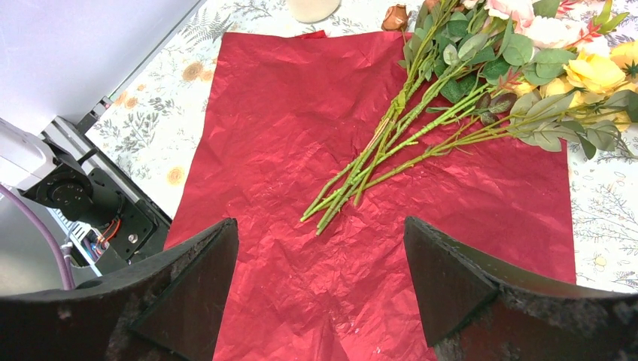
### Horizontal alignment with the big yellow rose near column 594, row 74 requires moving which way, left or right?
a) left
b) right
b) right

### How far off are the gripper fingertips from the paper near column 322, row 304?
a) 28.7 cm
b) 17.6 cm
a) 28.7 cm

### I need the approach-axis distance from the fingertips to the big yellow rose near column 594, row 74.
a) 24.6 cm
b) 14.6 cm
a) 24.6 cm

